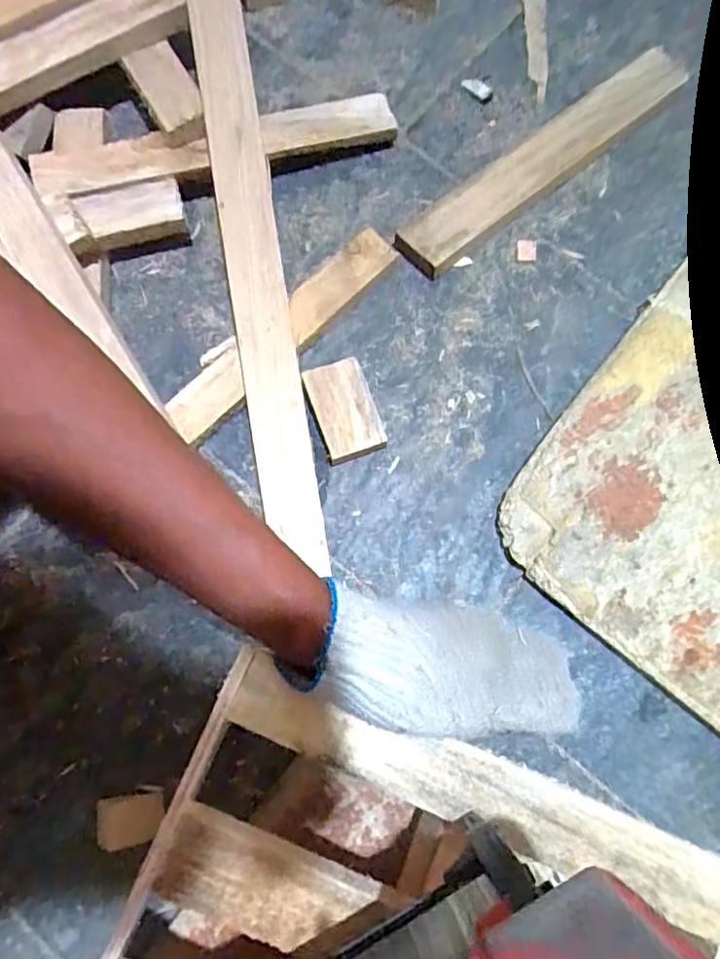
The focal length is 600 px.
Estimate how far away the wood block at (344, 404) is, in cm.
43.5
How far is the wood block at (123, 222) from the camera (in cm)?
45.3
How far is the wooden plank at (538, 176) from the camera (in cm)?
47.7
